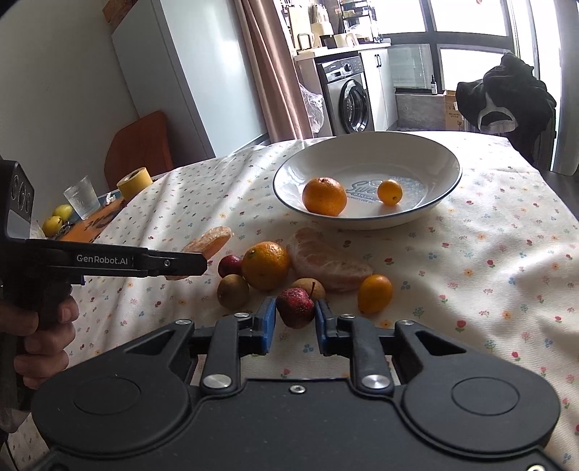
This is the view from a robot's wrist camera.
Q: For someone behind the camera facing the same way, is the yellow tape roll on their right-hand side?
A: no
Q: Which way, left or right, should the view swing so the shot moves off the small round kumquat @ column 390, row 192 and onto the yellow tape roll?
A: left
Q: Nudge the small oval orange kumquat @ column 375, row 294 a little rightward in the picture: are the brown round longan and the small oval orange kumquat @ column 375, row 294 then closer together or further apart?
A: further apart
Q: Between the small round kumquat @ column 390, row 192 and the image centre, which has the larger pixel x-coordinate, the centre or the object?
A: the object
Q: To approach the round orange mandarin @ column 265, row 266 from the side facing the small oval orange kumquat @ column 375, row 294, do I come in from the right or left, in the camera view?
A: right
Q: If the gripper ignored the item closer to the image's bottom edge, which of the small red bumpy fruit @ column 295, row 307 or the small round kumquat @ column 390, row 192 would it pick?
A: the small round kumquat
